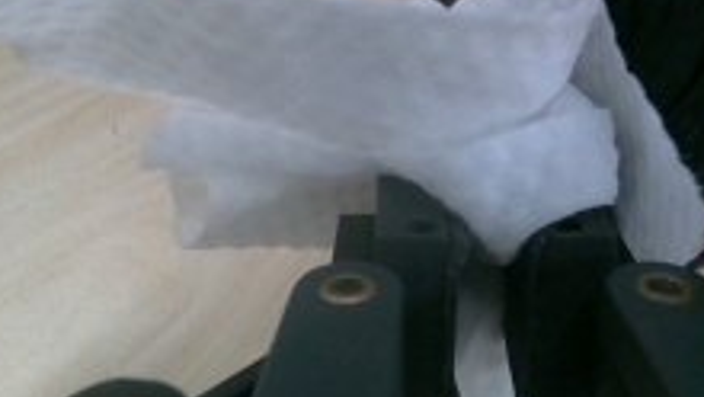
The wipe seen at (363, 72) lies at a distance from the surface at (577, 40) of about 1.1 inches.
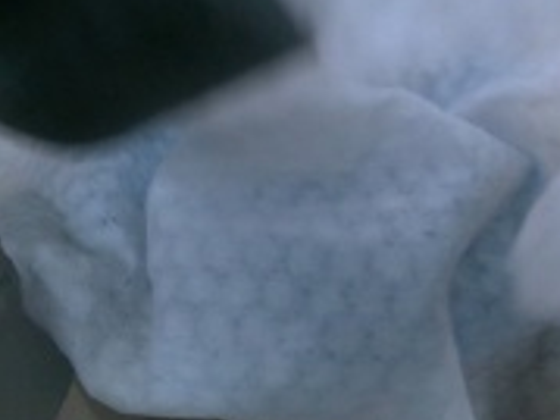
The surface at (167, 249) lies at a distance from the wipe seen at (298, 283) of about 0.5 inches.
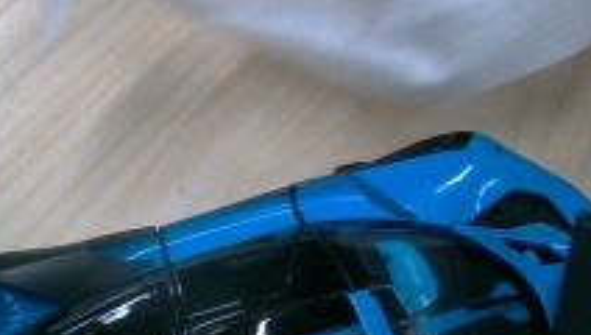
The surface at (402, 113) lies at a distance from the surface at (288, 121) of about 1.1 inches.
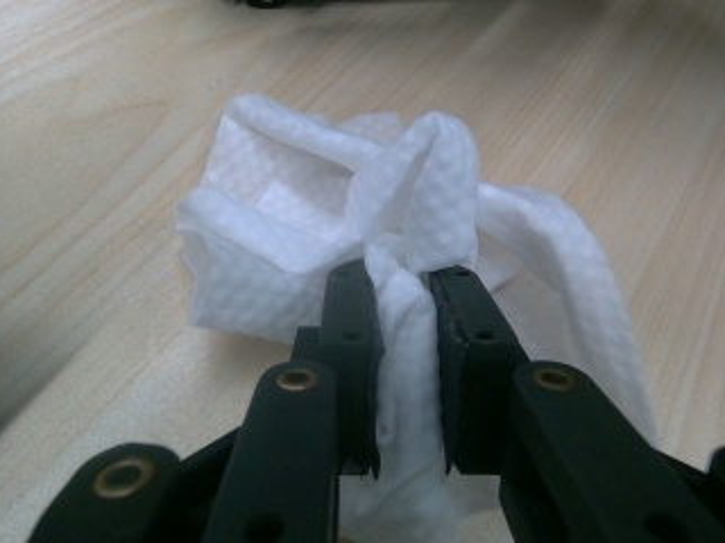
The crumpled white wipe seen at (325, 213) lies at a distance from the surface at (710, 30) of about 7.4 inches.
